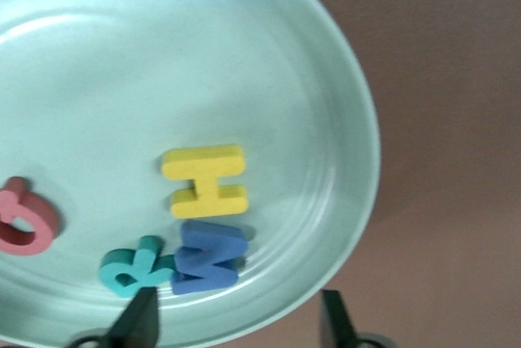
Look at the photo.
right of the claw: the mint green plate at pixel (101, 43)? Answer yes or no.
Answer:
No
